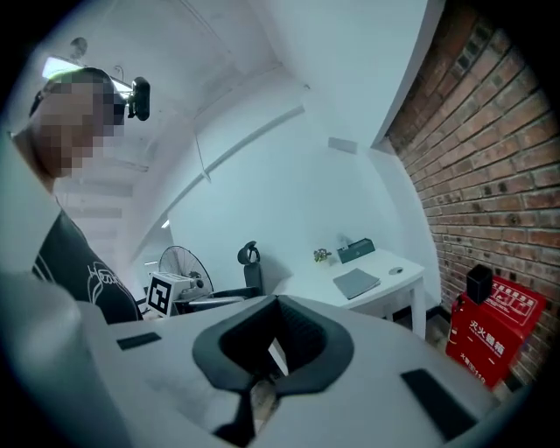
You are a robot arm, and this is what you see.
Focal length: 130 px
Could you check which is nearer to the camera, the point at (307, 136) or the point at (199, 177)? The point at (307, 136)
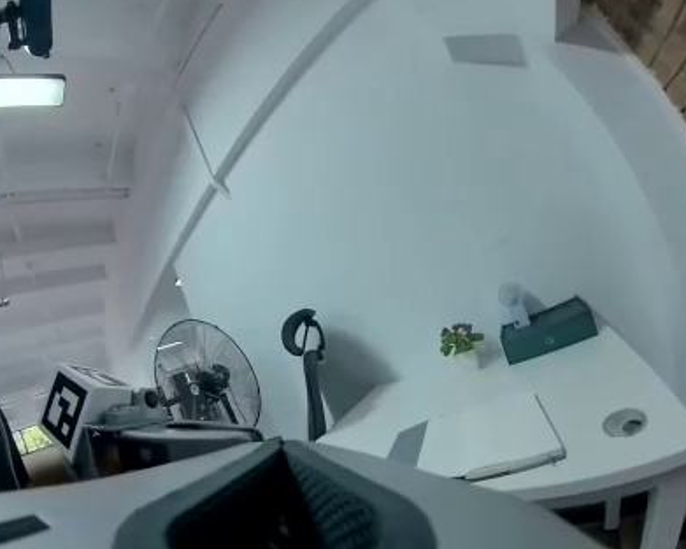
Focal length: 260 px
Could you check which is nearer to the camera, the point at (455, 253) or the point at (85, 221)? The point at (455, 253)
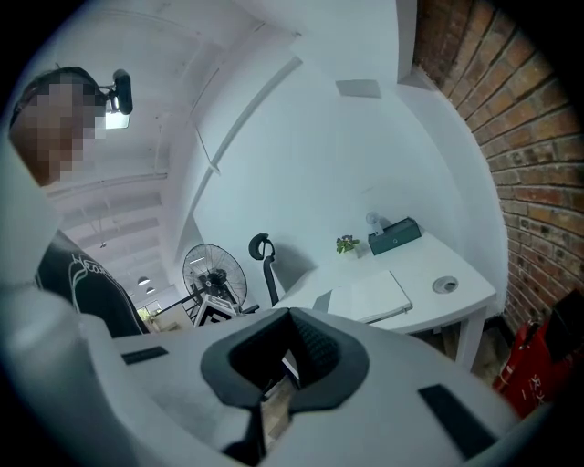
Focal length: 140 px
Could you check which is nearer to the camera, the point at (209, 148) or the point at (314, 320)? The point at (314, 320)
